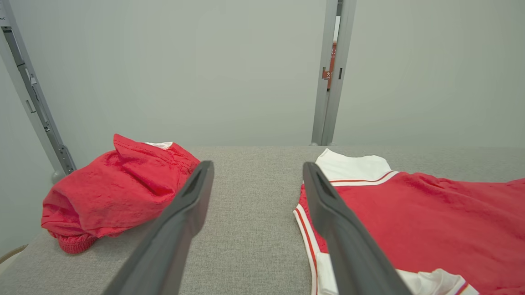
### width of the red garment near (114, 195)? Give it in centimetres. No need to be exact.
~9cm

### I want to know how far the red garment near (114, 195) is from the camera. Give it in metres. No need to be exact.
~0.24m

